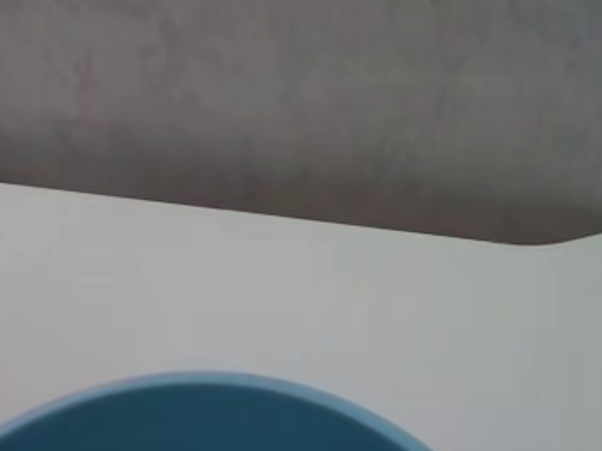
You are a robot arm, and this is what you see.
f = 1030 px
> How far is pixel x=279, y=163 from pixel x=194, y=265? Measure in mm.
83
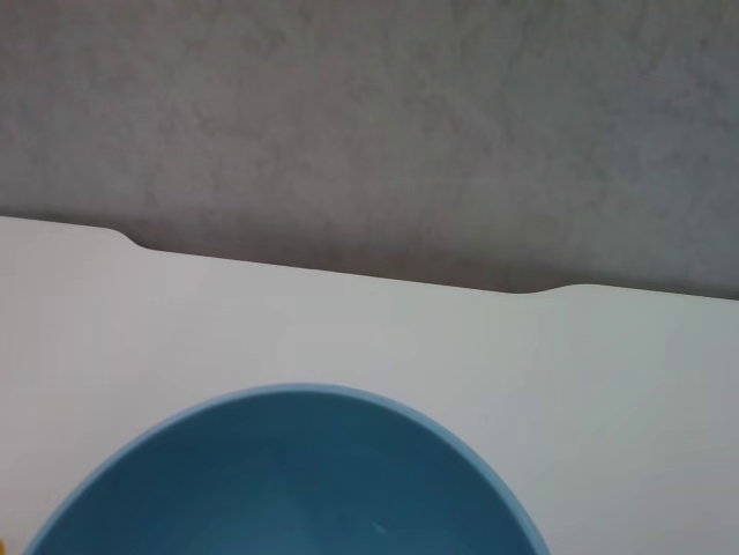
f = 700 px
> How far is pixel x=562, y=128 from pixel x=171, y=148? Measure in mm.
302
